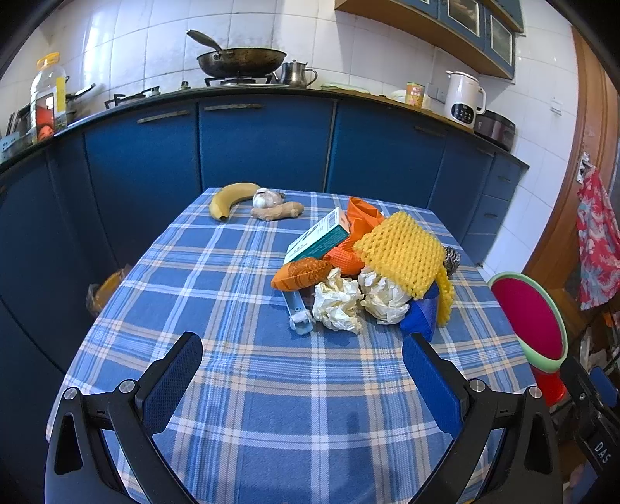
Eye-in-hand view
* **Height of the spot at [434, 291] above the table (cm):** 5
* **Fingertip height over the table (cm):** 9
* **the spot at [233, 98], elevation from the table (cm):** 21
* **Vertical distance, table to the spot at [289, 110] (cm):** 18
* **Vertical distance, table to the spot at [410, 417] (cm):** 0
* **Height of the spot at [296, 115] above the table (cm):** 17
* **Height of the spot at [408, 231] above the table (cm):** 9
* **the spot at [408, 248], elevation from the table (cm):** 8
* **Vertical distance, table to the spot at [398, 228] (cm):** 9
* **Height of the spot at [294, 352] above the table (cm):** 0
